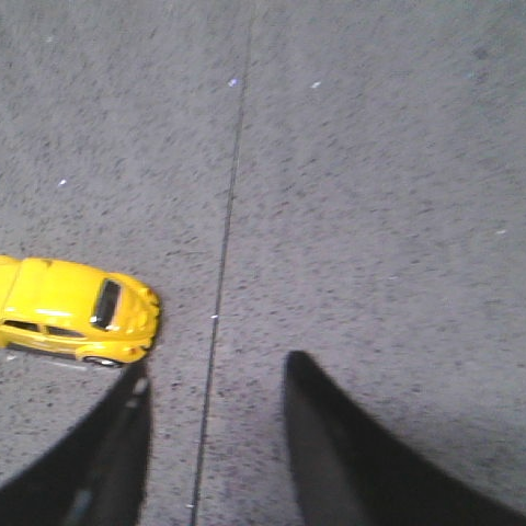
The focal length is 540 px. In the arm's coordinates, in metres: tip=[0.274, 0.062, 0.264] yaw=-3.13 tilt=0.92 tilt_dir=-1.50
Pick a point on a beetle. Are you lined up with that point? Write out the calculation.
Beetle: pixel (57, 310)
Spot straight below the gripper: (257, 501)
Error right in the image ~ -0.090 m
Error up in the image ~ 0.080 m
Image right, in the arm's axes = (cos(yaw), sin(yaw)) = (cos(-3.13), sin(-3.13)) = (-1.000, -0.012)
Image up, in the arm's axes = (-sin(yaw), cos(yaw)) = (0.012, -1.000)
Move = error right * image right + error up * image up = -0.090 * (-1.000, -0.012) + 0.080 * (0.012, -1.000) = (0.091, -0.079) m
Target = tip + move = (0.274, 0.062) + (0.091, -0.079) = (0.365, -0.017) m
Length of the move = sqrt(0.091**2 + (-0.079)**2) = 0.121 m
Lined up (within 0.02 m)? 0.121 >= 0.02, so no
